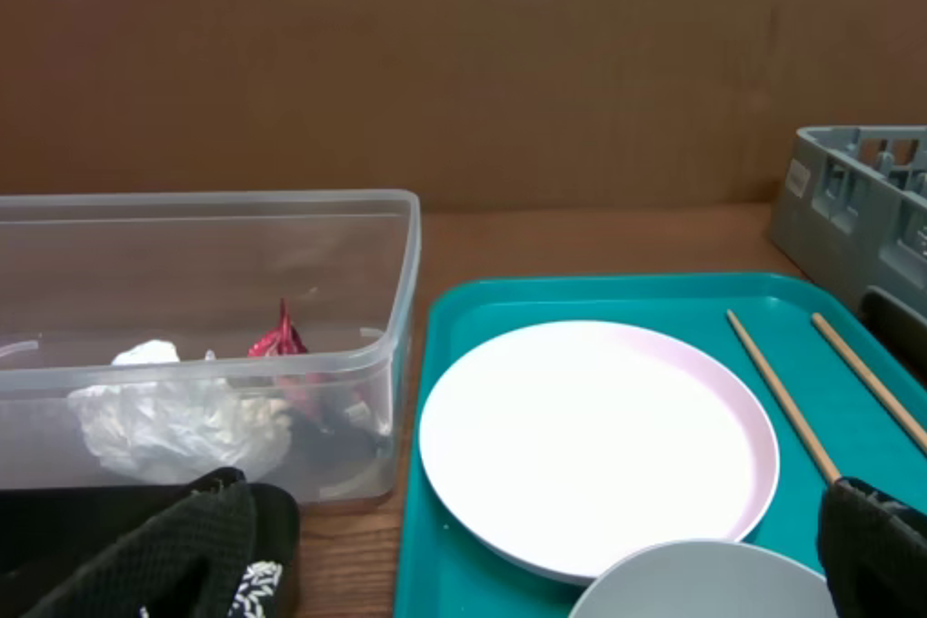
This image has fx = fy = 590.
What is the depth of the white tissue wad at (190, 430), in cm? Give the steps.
Actual size ~ 8.2 cm
Edge pixels: (84, 435), (289, 426)
Size in pixels = sqrt((289 - 84)**2 + (435 - 426)**2) = 205 px
Distance = focal length * actual size / size in pixels = 590 * 8.2 / 205 = 23.6 cm
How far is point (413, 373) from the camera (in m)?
0.375
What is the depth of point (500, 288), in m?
0.443
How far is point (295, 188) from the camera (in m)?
0.577
